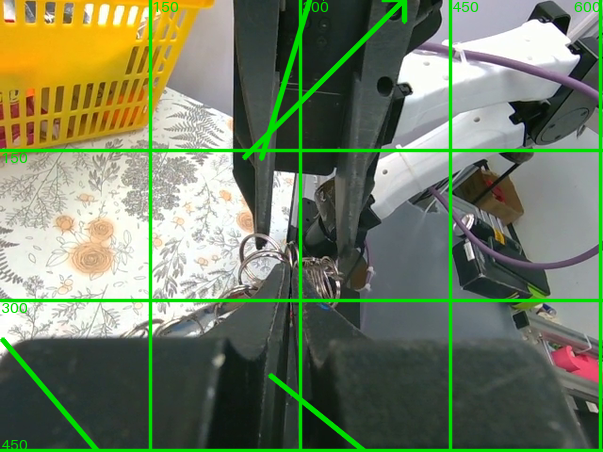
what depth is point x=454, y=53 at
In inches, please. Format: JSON {"answer_in": 12.9}
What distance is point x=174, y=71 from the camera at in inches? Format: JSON {"answer_in": 26.6}
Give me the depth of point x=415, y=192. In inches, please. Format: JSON {"answer_in": 18.1}
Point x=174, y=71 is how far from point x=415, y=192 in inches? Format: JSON {"answer_in": 19.4}
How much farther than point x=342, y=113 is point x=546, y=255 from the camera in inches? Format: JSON {"answer_in": 80.8}
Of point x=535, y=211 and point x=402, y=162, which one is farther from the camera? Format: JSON {"answer": "point x=535, y=211"}
